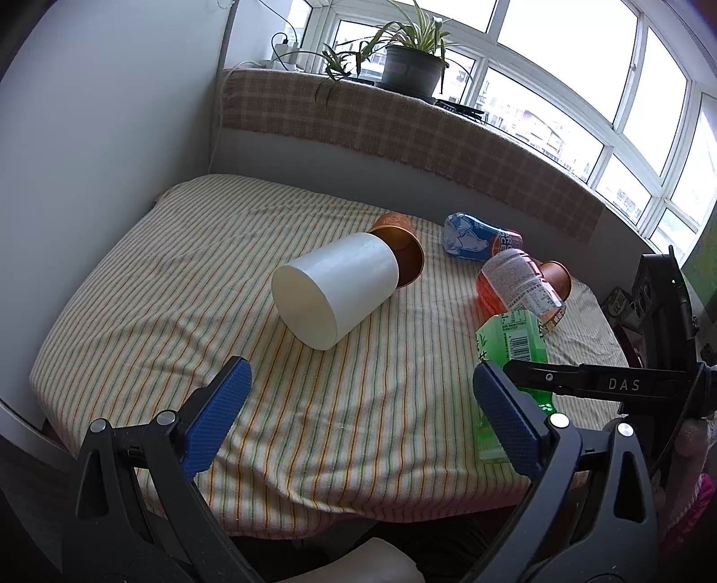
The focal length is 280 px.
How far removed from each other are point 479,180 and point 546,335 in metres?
0.331

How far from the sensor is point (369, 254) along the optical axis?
0.221m

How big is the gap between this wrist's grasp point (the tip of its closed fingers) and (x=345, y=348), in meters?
0.099

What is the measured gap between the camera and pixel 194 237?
0.277 metres

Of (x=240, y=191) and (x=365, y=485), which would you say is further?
(x=240, y=191)

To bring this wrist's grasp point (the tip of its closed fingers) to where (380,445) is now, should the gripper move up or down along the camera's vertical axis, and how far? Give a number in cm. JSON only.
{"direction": "down", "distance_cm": 7.7}

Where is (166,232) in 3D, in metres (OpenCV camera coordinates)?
(-0.232, -0.063, 0.271)

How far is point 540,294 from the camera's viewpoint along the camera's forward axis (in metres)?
0.241

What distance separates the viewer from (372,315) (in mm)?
263

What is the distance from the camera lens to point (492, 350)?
0.654ft

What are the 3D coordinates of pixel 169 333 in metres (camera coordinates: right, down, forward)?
(-0.155, 0.040, 0.185)

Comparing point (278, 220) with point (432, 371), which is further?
point (278, 220)

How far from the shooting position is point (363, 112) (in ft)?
1.417

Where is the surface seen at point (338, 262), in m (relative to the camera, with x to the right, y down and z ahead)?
(-0.015, -0.016, 0.201)

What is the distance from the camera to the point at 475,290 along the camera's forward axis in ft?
1.125

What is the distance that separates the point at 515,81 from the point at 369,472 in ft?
4.741

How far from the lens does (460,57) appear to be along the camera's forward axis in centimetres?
84.0

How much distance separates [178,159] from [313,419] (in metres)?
0.490

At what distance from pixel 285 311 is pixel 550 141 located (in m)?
1.504

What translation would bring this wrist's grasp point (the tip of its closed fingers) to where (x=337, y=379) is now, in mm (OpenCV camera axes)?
(-17, 38, 72)

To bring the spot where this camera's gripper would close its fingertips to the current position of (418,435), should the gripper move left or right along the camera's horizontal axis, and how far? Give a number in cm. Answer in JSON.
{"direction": "right", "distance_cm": 4.4}

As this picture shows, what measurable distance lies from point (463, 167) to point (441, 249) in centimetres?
21.1

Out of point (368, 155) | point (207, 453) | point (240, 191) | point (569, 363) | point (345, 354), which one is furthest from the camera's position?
point (368, 155)

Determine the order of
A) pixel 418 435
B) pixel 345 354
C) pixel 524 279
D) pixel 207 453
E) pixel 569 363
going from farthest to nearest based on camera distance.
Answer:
pixel 569 363, pixel 524 279, pixel 345 354, pixel 418 435, pixel 207 453

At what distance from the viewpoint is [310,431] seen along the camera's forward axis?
16.7cm

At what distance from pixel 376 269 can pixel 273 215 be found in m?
0.194

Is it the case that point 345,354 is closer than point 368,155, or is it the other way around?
point 345,354
